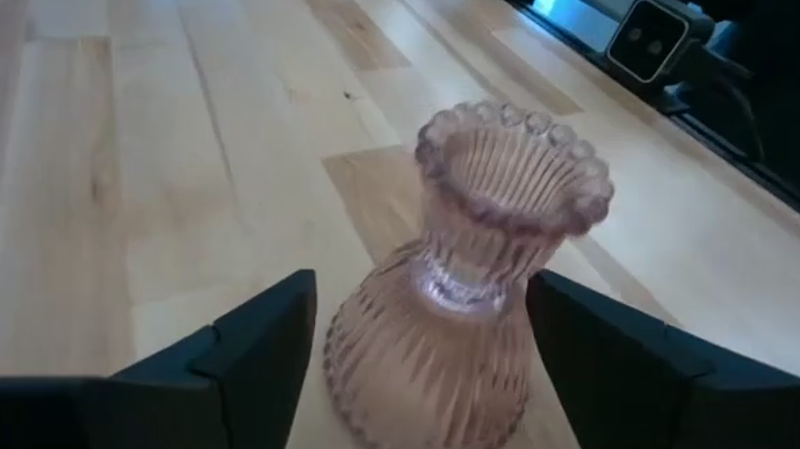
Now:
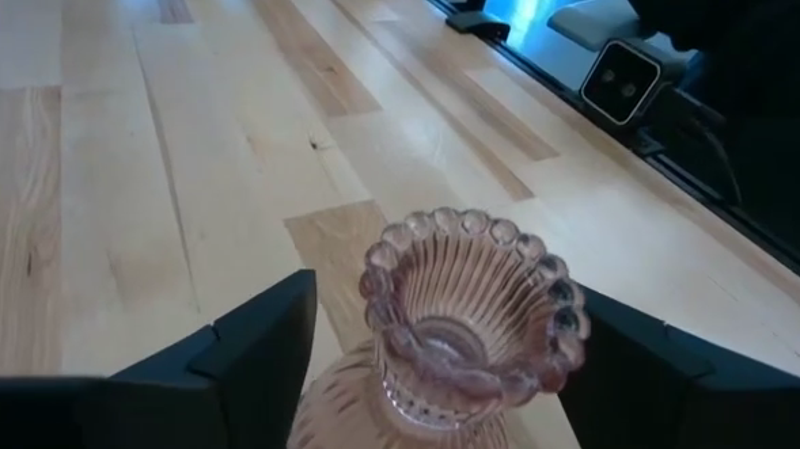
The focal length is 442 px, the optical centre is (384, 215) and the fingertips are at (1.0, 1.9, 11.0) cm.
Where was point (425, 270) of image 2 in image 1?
[467, 157]
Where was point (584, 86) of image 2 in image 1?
[611, 45]
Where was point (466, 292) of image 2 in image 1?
[503, 177]
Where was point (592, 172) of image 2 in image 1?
[616, 129]
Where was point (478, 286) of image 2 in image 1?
[514, 172]
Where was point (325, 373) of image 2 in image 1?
[358, 288]
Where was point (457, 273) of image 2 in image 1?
[494, 161]
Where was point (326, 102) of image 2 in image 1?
[357, 57]
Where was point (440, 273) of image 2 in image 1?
[480, 160]
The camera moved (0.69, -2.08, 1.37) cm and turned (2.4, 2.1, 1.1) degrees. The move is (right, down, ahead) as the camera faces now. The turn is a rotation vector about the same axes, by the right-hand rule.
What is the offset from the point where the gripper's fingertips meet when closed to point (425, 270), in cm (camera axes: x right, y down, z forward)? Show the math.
Match in image 1: (467, 157)
Lens distortion: small
With the camera's turn undone = (467, 157) rotated by (-2.4, -2.1, -1.1) degrees = (449, 175)
Disparity in y = 175 - 270 = -95 px
Pixels from centre = 175 - 215 = -40 px
Depth = (focal length * move down - pixels from centre * move ahead) / disparity = (442 * (-2.08) - (-40) * 1.37) / (-95) = (-919.36 - (-54.8)) / (-95) = -864.56 / (-95) = 9.1 cm
Right of the camera = (x - centre x) * depth / focal length = (425 - 384) * 9.1 / 442 = 0.8 cm
Down from the camera = (y - centre y) * depth / focal length = (270 - 215) * 9.1 / 442 = 1.1 cm
Offset = (right, down, depth) - fingertips = (0.8, 1.1, 9.1) - (1.0, 1.9, 11.0) = (-0.2, -0.8, -1.9) cm
Between the fingers? maybe
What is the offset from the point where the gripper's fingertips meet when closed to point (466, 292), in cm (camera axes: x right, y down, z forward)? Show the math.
Match in image 1: (503, 177)
Lens distortion: small
With the camera's turn undone = (503, 177) rotated by (-2.4, -2.1, -1.1) degrees = (485, 194)
Disparity in y = 194 - 292 = -98 px
Pixels from centre = 194 - 215 = -21 px
Depth = (focal length * move down - pixels from centre * move ahead) / disparity = (442 * (-2.08) - (-21) * 1.37) / (-98) = (-919.36 - (-28.77)) / (-98) = -890.59 / (-98) = 9.1 cm
Right of the camera = (x - centre x) * depth / focal length = (466 - 384) * 9.1 / 442 = 1.7 cm
Down from the camera = (y - centre y) * depth / focal length = (292 - 215) * 9.1 / 442 = 1.6 cm
Offset = (right, down, depth) - fingertips = (1.7, 1.6, 9.1) - (1.0, 1.9, 11.0) = (0.7, -0.3, -1.9) cm
Between the fingers? yes
